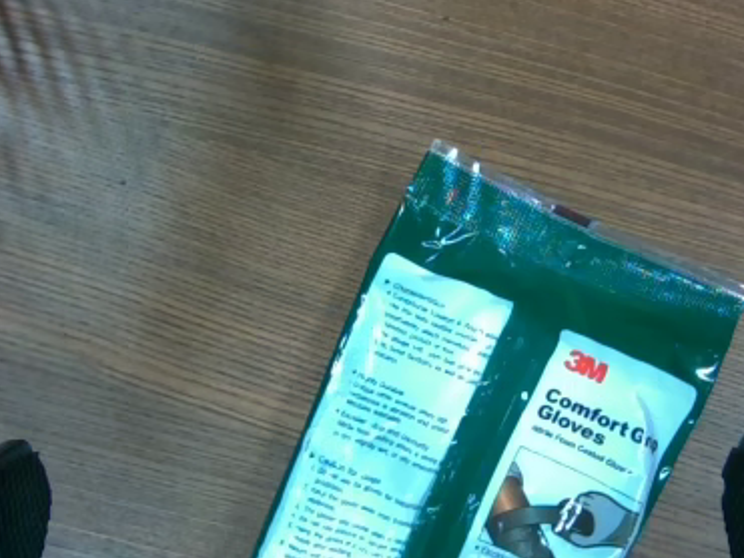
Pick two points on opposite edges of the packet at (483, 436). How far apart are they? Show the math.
True size ≈ 13.2 cm
Opposite edges: (330, 369), (651, 510)
Apparent size = √((651 - 330)² + (510 - 369)²) = 351 px
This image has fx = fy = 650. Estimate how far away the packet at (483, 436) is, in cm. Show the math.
Distance = focal length × true size / apparent size = 650 × 13.2 / 351 = 24.4 cm
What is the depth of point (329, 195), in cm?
25.5
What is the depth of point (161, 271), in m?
0.251
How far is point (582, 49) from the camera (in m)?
0.262
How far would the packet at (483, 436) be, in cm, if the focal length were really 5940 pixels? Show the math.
Distance = focal length × true size / apparent size = 5940 × 13.2 / 351 = 223.4 cm
